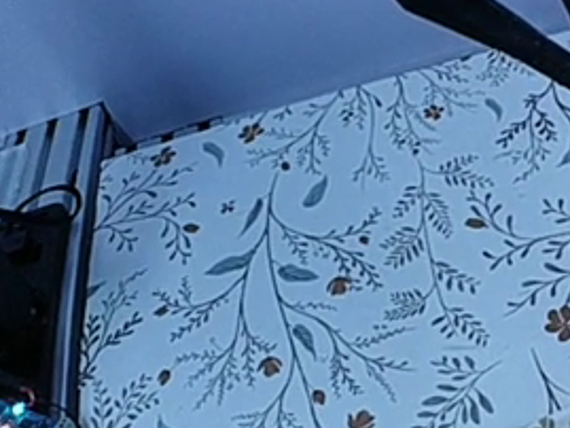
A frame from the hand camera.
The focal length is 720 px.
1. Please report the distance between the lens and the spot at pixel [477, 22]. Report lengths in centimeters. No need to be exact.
23
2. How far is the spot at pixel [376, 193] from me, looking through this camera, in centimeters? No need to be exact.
41
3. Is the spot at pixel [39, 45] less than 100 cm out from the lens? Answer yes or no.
yes
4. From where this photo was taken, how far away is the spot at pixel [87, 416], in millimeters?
359
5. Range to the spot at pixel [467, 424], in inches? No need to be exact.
12
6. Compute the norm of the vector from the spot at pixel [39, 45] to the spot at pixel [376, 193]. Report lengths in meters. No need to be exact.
0.30
